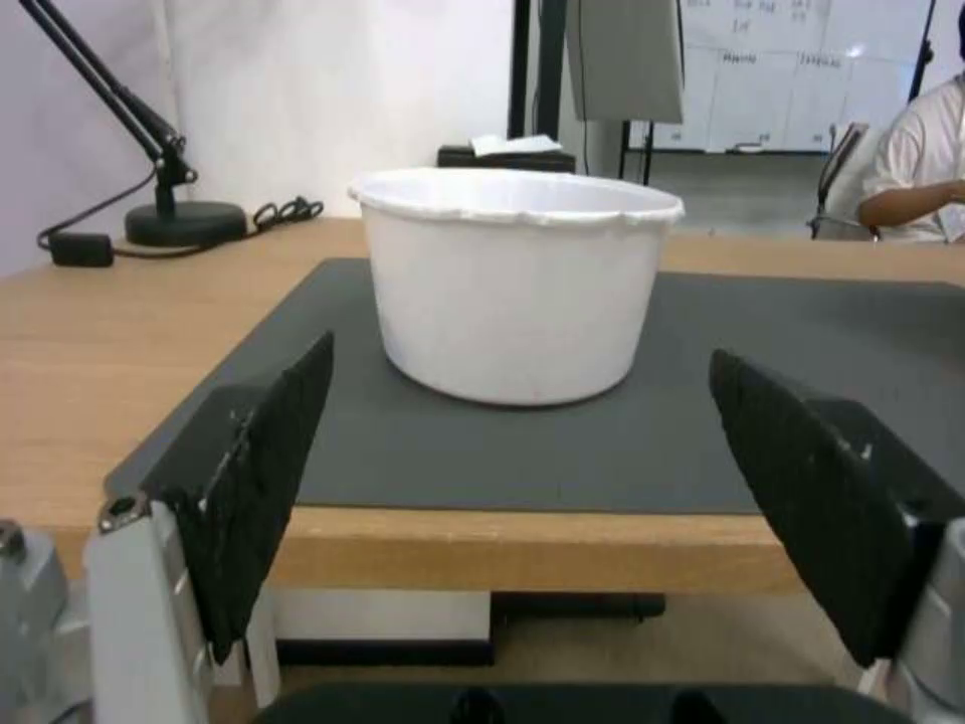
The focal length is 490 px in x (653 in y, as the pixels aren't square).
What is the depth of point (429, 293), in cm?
28.5
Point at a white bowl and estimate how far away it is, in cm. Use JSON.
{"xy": [514, 275], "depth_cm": 27.1}
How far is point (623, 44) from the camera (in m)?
1.75
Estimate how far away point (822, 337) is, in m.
0.46
